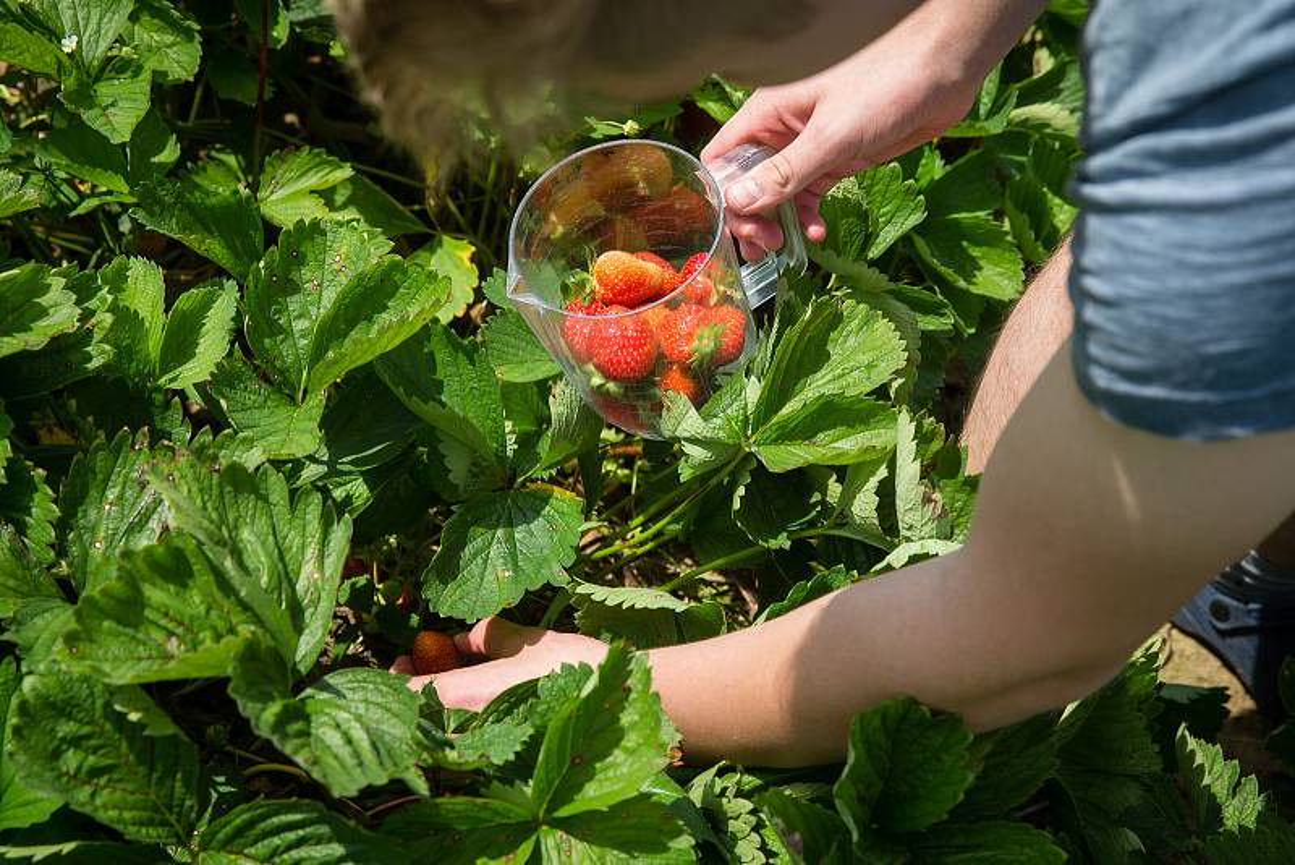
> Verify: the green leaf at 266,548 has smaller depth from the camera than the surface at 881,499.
yep
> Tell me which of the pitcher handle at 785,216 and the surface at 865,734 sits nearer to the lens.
the surface at 865,734
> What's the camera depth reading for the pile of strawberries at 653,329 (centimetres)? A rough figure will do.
100 centimetres
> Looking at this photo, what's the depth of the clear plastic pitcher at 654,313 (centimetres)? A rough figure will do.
100 centimetres
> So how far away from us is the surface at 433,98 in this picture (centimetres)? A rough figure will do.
73 centimetres
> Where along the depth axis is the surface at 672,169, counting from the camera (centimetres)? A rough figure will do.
106 centimetres
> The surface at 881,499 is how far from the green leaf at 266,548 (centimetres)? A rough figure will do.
31 centimetres
